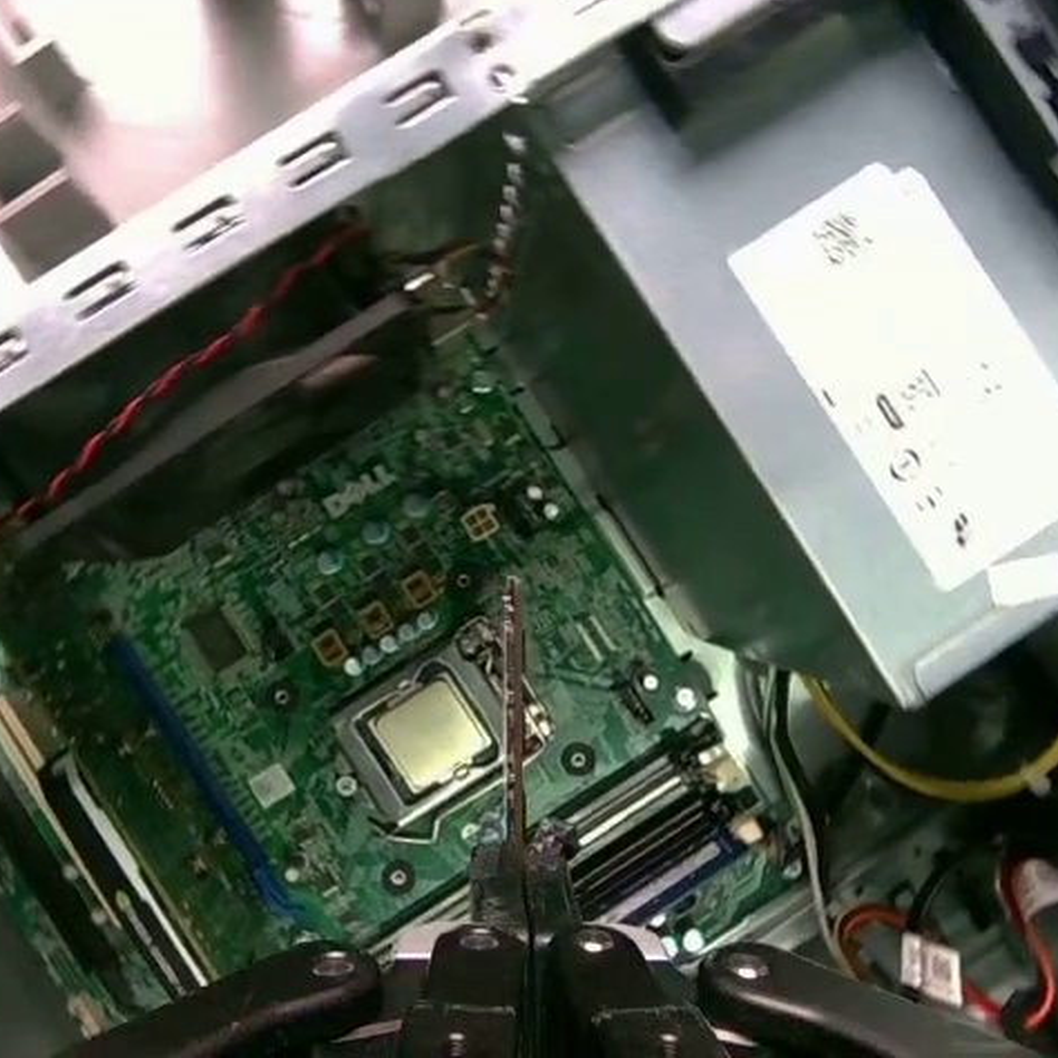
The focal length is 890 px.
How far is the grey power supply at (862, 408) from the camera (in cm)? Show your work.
Actual size: about 12.2 cm
Edges: (673, 124), (1016, 638)
Apparent size = sqrt((1016 - 673)^2 + (638 - 124)^2) = 618 px
Depth = focal length * actual size / apparent size = 890 * 12.2 / 618 = 17.6 cm
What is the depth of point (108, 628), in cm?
30.6
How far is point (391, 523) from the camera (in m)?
0.312
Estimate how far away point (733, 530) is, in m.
0.206
